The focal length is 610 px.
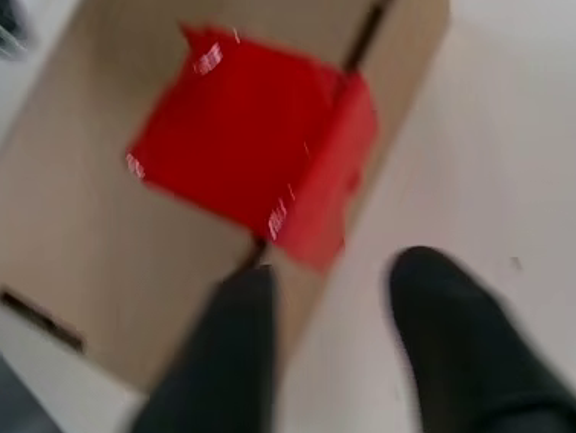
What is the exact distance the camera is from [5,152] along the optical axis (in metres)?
0.180

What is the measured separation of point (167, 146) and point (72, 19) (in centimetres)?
6.1

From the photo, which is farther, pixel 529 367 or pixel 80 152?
pixel 80 152

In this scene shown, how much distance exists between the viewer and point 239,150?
0.152 metres

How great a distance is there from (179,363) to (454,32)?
0.582ft

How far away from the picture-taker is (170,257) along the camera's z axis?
0.505ft

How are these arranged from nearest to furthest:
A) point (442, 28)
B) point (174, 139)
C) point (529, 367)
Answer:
point (529, 367) → point (174, 139) → point (442, 28)

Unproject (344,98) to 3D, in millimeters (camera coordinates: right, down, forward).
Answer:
(14, -29, 148)

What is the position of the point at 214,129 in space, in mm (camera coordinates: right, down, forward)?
(-19, -23, 156)

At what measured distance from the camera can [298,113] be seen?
0.149 m

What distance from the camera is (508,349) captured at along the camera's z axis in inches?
2.60

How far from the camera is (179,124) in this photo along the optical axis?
0.160 meters

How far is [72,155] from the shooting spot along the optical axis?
17.3 centimetres

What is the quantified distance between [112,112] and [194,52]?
1.17 inches

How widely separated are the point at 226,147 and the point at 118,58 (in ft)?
0.167

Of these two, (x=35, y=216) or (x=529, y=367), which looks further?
(x=35, y=216)

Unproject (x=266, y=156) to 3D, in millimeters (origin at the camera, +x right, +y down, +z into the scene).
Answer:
(-5, -15, 148)

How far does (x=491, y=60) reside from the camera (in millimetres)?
203

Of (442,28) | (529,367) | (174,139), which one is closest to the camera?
(529,367)

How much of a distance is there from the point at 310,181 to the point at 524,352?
0.085m

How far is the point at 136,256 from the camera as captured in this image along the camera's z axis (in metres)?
0.157

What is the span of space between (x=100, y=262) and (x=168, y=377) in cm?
9.9

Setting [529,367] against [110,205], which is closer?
[529,367]
